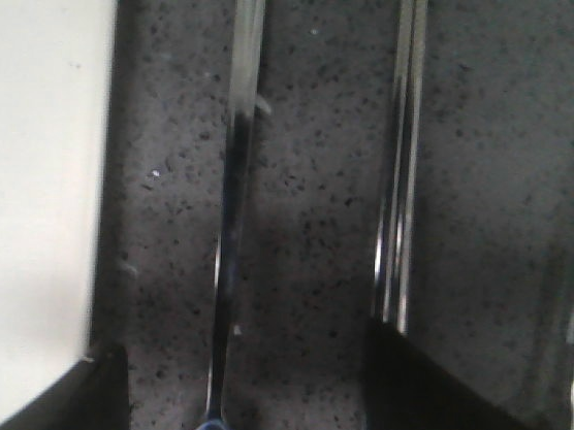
Input: Given that the fork @ <228, 259> won't move, must the chopsticks @ <400, 186> go left or right to reach it? Format: JSON
Output: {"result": "left"}
Input: Say whether the fork @ <228, 259> appears up or down from the chopsticks @ <400, 186> in the image. Format: JSON
Output: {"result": "down"}
